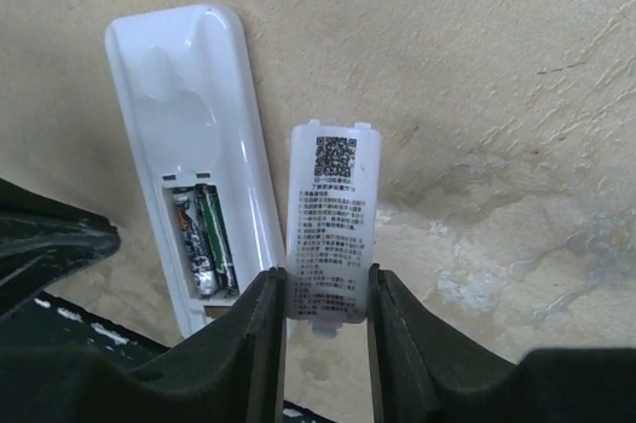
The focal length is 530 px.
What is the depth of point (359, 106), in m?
0.182
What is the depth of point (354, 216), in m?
0.142
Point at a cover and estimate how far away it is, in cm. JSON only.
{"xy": [330, 224], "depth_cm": 14.3}
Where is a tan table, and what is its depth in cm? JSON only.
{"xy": [564, 24], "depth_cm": 15.9}
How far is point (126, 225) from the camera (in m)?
0.223
